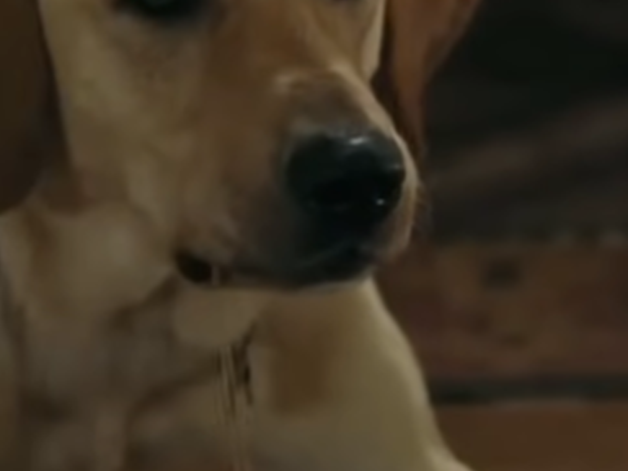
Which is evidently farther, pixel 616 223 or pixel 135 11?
pixel 616 223

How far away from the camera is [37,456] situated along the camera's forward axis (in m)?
3.15

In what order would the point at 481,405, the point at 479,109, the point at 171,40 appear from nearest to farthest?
1. the point at 171,40
2. the point at 481,405
3. the point at 479,109

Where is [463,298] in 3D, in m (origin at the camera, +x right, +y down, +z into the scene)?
(0.11, 0.05, 4.32)

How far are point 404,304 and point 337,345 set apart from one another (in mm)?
1040

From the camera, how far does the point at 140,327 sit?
310 centimetres

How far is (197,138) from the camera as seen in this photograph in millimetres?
2761

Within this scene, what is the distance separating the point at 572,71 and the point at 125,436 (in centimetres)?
198

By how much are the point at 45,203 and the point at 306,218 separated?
0.91 feet

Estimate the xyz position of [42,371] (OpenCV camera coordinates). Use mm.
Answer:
(-149, 75, 3094)

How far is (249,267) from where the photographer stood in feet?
9.14

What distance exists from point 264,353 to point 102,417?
0.42 feet

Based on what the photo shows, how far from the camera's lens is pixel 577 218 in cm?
457

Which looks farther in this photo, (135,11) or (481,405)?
(481,405)

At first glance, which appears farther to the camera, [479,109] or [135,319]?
[479,109]

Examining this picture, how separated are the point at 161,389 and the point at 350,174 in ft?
1.57

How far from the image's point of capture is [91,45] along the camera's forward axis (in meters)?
2.83

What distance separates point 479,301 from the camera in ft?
14.1

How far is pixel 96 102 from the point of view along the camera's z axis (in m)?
2.83

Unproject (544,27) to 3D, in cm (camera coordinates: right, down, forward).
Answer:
(22, -20, 534)

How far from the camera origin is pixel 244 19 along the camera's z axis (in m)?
2.78

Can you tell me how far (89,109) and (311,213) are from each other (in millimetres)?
172

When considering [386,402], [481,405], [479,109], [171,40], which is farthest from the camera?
[479,109]
